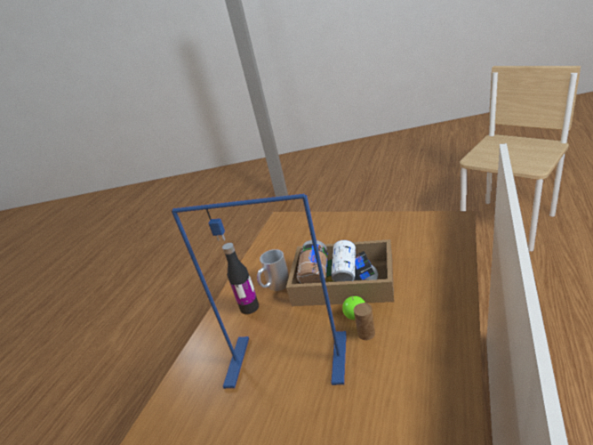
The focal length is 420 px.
The jar at pixel [309, 263] farther than the spot at pixel [316, 411] by, in m? Number only. Answer: 0.281
Need depth of the cylinder at pixel [364, 321] from the camera. Measure in m. Number only. Answer: 1.037
Where along the depth axis is the spot at pixel [369, 330], counting from the camera, in m? Number only. Answer: 1.055
is the bottle at pixel [240, 281] further away than 0.68 m from cam
Reply YES or NO. Answer: YES
If I'm looking through this camera, how far away is the can at pixel [343, 262], in m? Number only. Answer: 1.196
Seen from the camera, which is farther off, the spot at pixel [337, 354] or the spot at pixel [310, 292]? Answer: spot at pixel [310, 292]
how far away is the spot at pixel [130, 343] from the camera in this shot
Measure in m. Number only. Answer: 2.245
